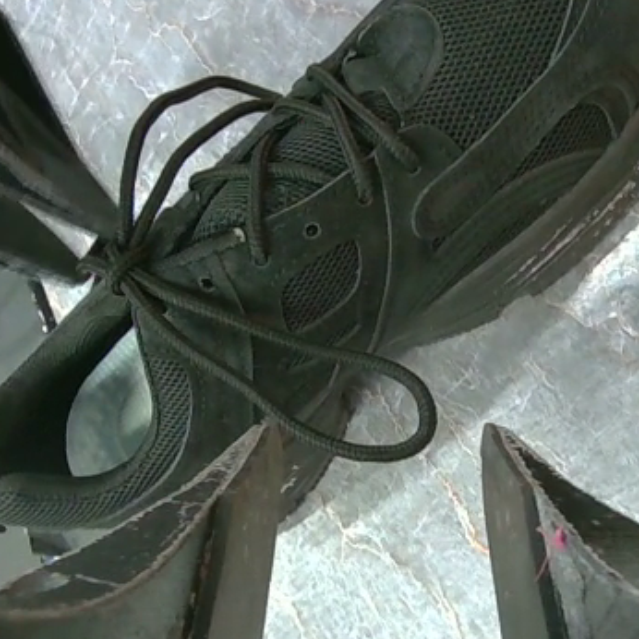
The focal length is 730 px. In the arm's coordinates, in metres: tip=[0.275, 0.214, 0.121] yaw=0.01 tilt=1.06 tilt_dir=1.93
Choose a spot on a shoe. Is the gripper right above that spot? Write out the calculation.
Shoe: pixel (440, 168)
Going straight down, the gripper lands at: (552, 434)
Offset right in the picture ≈ -0.003 m
Offset up in the picture ≈ 0.071 m
Picture right, in the arm's axes = (cos(yaw), sin(yaw)) = (cos(0.01), sin(0.01)) = (1.000, 0.010)
Picture up, in the arm's axes = (-sin(yaw), cos(yaw)) = (-0.010, 1.000)
Move = offset right * picture right + offset up * picture up = -0.003 * (1.000, 0.010) + 0.071 * (-0.010, 1.000) = (-0.004, 0.071) m
Goal = tip + move = (0.275, 0.214) + (-0.004, 0.071) = (0.271, 0.285) m
Length of the move = sqrt((-0.004)^2 + 0.071^2) = 0.071 m
Lined up (within 0.02 m)? 0.071 >= 0.02, so no
